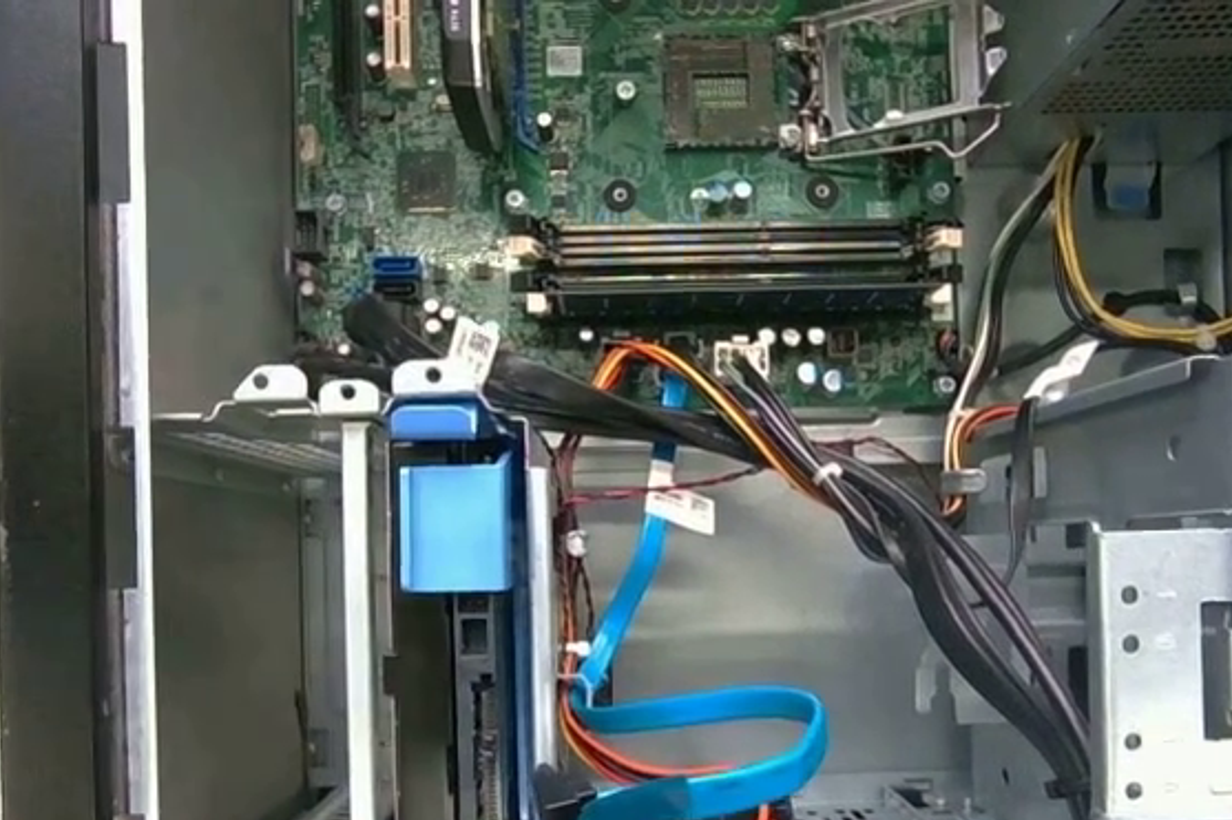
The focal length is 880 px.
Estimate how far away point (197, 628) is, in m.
0.24
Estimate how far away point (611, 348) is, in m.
0.30
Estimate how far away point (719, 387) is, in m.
0.27
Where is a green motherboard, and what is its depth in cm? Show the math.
Pixel: (644, 109)
Endpoints: (299, 205), (954, 205)
Size in the image = 954 − 299 = 655 px
Physical size ≈ 24.2 cm
Depth = focal length × physical size / size in the image = 880 × 24.2 / 655 = 32.5 cm
